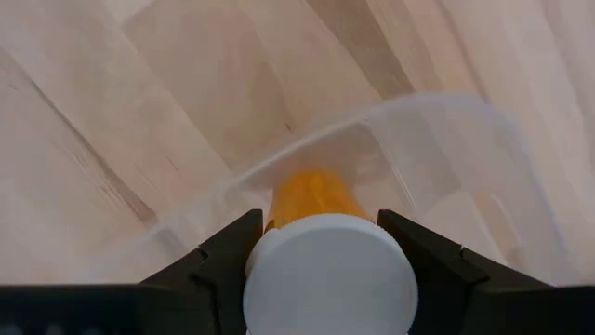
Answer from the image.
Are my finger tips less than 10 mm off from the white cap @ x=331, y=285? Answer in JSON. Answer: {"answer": false}
